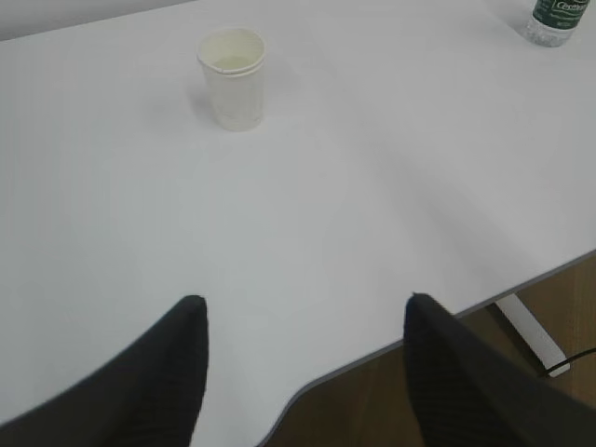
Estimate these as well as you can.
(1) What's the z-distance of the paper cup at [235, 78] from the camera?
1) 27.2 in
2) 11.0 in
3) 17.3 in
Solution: 3)
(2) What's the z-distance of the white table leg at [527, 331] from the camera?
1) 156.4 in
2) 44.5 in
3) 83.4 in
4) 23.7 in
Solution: 2)
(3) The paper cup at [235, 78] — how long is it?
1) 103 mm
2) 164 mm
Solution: 1)
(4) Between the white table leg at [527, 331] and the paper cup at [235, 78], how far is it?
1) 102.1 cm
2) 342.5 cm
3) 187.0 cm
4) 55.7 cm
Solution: 1)
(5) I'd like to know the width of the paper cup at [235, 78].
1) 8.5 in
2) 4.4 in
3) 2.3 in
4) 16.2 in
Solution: 3)
